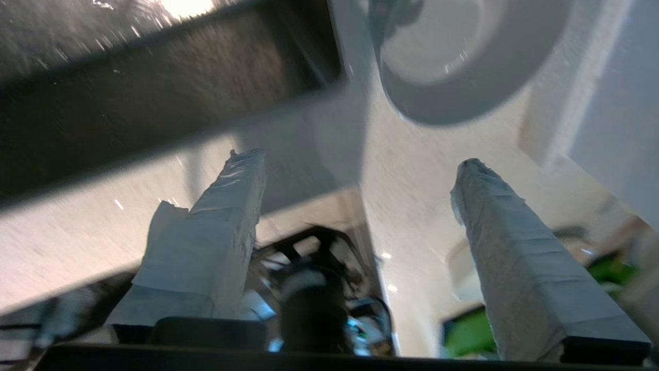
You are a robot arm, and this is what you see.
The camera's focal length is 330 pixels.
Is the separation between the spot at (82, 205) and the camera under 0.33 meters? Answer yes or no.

yes

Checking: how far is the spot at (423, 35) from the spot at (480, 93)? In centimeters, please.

7.3 centimeters

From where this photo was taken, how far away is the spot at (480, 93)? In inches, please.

10.9 inches

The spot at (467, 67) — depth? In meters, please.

0.274 meters

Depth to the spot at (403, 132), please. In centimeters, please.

30.0 centimeters

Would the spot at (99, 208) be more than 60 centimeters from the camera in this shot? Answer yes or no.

no

